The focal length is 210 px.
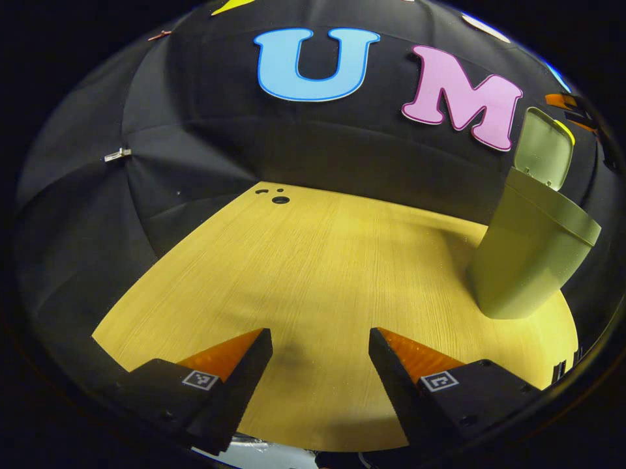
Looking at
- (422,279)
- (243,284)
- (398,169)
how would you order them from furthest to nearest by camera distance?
(398,169) → (422,279) → (243,284)

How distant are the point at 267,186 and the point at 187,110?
45.1cm

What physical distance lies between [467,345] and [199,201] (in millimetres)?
890

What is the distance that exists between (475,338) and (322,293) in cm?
29.9

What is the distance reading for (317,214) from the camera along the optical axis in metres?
0.559

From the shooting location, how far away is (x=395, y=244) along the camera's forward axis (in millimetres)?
468

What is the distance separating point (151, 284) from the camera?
0.292 meters

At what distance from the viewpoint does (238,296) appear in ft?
1.013

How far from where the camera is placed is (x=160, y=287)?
0.959 feet

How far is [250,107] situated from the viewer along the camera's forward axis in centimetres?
48.6

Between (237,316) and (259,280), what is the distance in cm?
8.8

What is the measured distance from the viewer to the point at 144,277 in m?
0.300

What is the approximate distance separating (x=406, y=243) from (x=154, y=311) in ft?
1.816

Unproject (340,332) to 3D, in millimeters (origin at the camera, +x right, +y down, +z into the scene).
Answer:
(38, 161, 269)

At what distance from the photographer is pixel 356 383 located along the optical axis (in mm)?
196

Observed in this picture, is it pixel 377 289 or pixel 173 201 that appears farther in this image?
pixel 173 201

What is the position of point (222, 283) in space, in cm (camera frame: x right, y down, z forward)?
(-15.7, 9.4, 32.8)

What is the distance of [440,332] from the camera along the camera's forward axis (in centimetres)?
26.1

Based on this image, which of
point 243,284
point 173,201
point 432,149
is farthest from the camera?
point 173,201

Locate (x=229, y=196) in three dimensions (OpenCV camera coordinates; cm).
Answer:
(-30.7, -16.0, 70.9)

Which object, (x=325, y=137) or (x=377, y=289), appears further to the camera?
(x=325, y=137)

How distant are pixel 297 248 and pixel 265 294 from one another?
142mm
